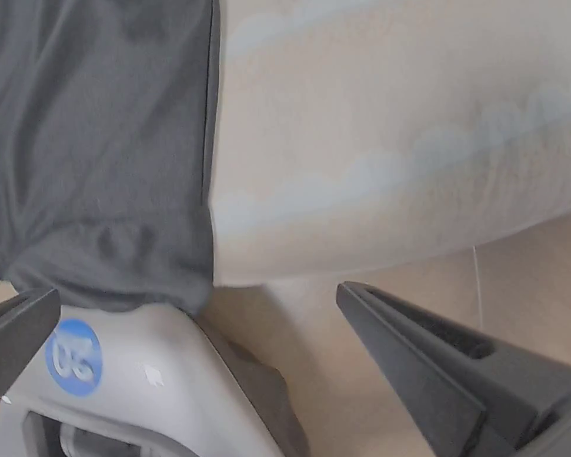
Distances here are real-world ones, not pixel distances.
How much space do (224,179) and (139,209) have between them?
0.138ft

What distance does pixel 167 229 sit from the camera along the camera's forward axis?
128mm

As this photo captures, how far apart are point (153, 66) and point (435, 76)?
128mm

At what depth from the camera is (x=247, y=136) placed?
0.401 ft

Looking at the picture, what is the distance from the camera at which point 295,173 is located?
12.3 centimetres

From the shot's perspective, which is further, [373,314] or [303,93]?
[303,93]

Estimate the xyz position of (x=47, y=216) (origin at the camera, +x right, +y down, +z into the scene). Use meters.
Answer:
(-0.121, 0.000, 0.128)

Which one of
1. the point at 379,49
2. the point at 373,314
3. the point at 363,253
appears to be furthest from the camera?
the point at 363,253

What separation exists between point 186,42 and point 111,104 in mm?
50

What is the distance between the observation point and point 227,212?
12.9cm

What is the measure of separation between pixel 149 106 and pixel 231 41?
0.050 meters

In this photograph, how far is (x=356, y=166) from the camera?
0.399 feet

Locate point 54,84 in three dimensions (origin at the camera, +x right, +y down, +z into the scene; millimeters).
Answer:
(-130, -78, 127)

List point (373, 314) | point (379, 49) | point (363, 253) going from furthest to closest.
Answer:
point (363, 253) > point (379, 49) > point (373, 314)

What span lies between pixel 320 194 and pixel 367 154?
2.4 cm

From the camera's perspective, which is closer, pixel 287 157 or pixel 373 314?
pixel 373 314

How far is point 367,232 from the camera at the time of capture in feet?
0.436

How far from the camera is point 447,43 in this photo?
0.371 feet

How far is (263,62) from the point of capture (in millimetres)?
121

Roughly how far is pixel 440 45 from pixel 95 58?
0.173 meters

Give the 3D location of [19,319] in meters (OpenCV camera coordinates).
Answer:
(-0.066, 0.029, 0.062)

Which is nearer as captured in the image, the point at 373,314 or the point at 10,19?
the point at 373,314

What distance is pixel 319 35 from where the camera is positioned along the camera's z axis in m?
0.118
